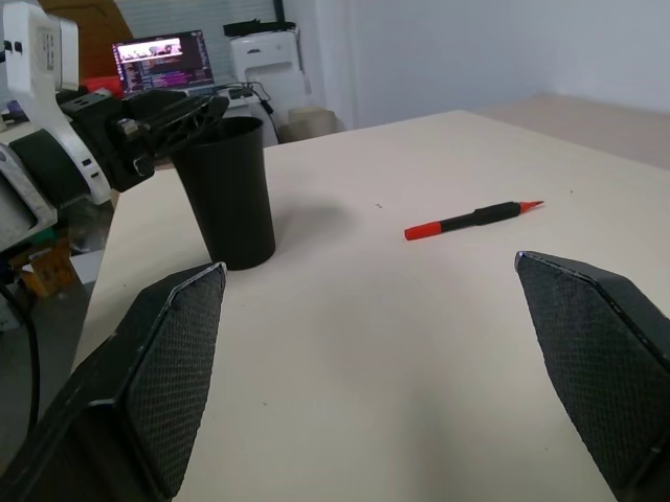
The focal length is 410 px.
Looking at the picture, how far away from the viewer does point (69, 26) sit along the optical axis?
25.1cm

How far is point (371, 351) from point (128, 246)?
0.298m

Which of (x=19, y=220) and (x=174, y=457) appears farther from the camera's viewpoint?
(x=19, y=220)

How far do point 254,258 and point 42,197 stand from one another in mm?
157

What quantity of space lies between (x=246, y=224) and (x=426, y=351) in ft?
0.559

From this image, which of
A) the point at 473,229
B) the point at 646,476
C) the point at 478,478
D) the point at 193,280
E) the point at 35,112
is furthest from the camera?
the point at 473,229

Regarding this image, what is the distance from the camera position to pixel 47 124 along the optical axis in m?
0.231

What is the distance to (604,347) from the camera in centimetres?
6.9

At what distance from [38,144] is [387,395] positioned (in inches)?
9.46

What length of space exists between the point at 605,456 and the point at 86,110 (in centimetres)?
28.3

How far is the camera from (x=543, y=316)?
0.292ft

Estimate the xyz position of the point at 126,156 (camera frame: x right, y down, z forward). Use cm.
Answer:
(-12.7, -5.8, 25.5)

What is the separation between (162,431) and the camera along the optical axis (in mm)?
65

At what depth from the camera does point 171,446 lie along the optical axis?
67 millimetres

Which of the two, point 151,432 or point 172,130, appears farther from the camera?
point 172,130

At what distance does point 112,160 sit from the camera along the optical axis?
0.253 m

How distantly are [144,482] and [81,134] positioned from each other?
0.239 m

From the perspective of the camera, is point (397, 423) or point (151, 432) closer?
point (151, 432)

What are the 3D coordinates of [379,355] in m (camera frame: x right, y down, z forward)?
(0.029, 0.063, 0.245)

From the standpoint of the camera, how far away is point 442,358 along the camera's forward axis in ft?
0.775

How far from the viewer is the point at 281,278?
0.335m

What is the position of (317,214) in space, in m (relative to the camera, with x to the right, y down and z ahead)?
(-0.013, -0.036, 0.426)

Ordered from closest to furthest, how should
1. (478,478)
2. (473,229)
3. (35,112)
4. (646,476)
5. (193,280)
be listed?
(646,476)
(193,280)
(478,478)
(35,112)
(473,229)
